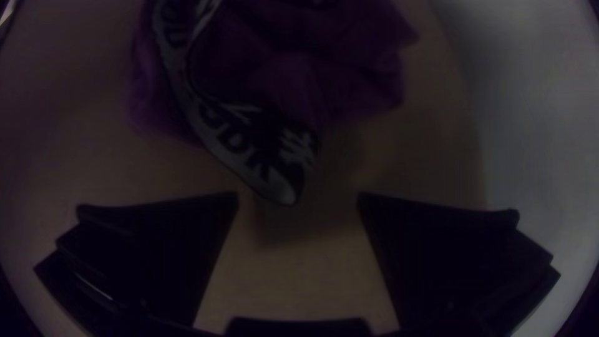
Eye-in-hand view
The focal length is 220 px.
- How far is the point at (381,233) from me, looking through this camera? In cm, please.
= 8.2
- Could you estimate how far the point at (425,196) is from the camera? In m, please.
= 0.199
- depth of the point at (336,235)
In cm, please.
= 14.9
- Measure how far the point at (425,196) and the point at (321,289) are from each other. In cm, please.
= 14.5
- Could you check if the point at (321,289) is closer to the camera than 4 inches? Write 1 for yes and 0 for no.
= 0
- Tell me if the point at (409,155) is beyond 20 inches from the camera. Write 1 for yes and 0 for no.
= 0
